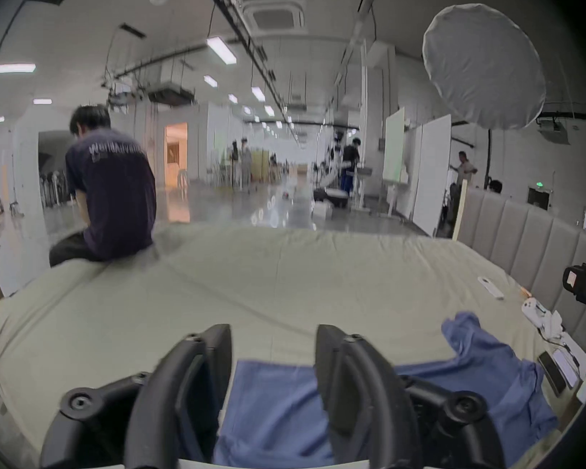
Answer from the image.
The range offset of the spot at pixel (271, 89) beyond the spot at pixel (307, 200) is 1347 millimeters.
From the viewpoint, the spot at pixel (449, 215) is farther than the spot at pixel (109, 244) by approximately 3464 millimeters.
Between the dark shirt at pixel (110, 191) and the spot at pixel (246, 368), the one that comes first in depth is the spot at pixel (246, 368).
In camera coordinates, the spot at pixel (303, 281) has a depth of 581 millimeters.
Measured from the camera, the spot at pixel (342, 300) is 507 millimeters away.
